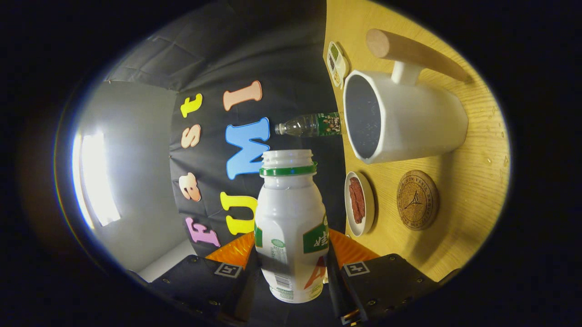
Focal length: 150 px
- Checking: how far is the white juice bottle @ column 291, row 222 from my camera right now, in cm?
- ~9 cm
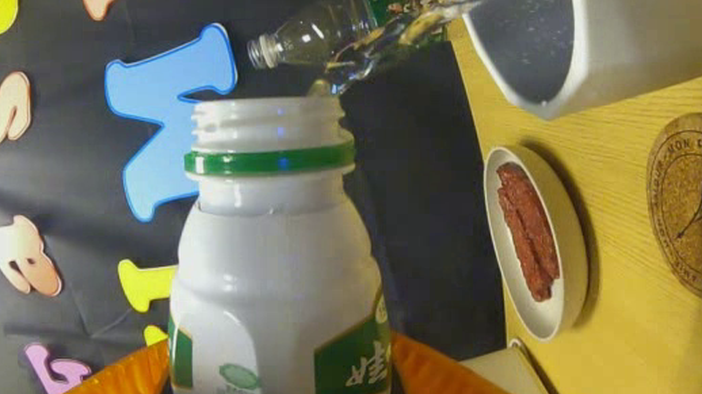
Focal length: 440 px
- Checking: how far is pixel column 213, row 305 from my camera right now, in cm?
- ~9 cm
